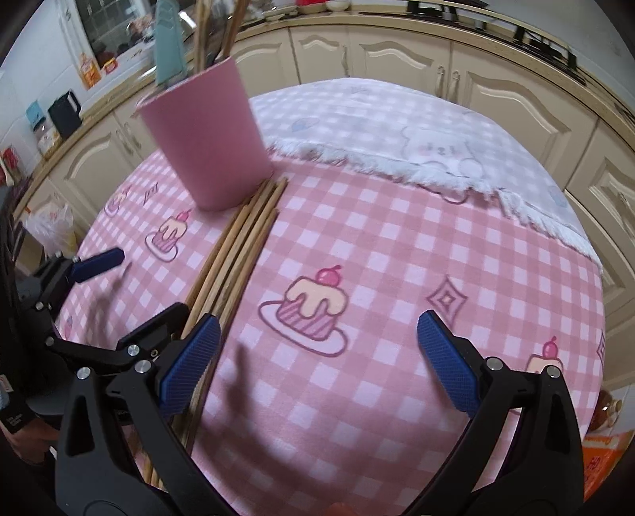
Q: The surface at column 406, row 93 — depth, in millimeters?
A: 264 millimeters
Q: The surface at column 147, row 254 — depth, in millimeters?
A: 179 millimeters
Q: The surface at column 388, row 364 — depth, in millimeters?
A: 111 millimeters
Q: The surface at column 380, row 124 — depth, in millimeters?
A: 224 millimeters
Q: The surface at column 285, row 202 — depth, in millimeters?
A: 184 millimeters
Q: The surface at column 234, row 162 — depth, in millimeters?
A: 166 millimeters
